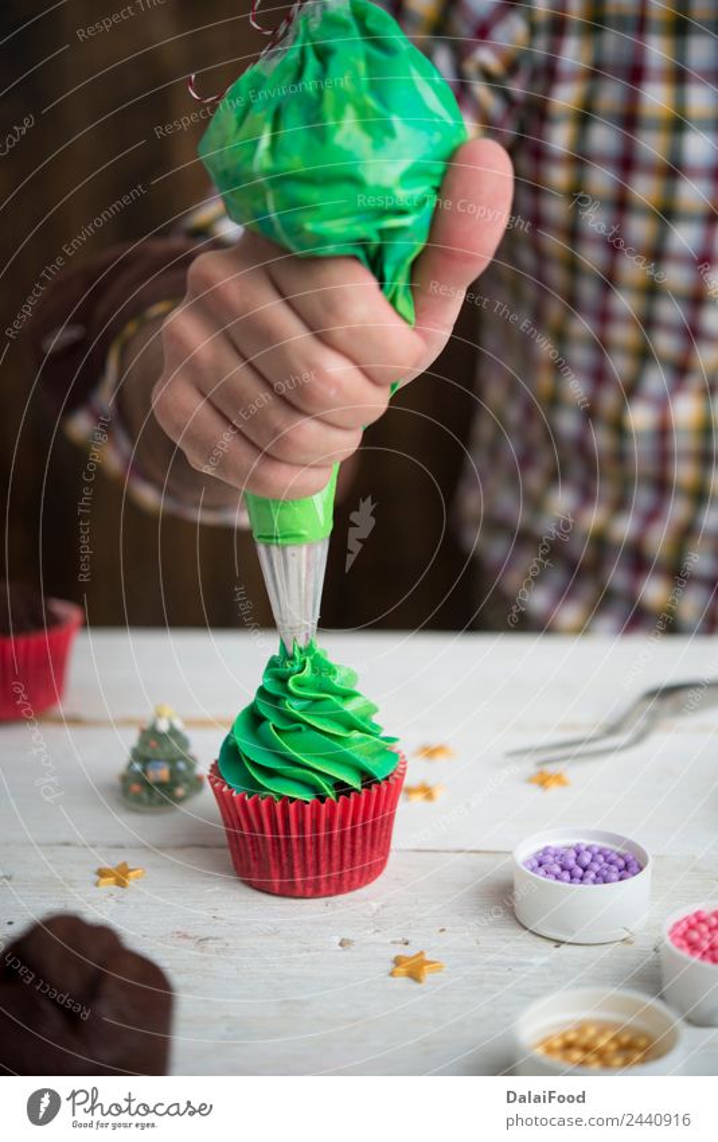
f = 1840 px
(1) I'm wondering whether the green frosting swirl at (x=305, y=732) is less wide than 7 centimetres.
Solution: yes
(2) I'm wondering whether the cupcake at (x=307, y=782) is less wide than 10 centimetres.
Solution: yes
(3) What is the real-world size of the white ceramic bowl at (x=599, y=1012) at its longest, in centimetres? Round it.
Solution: Best guess, 5 centimetres.
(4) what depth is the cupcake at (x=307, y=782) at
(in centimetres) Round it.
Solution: Around 63 centimetres.
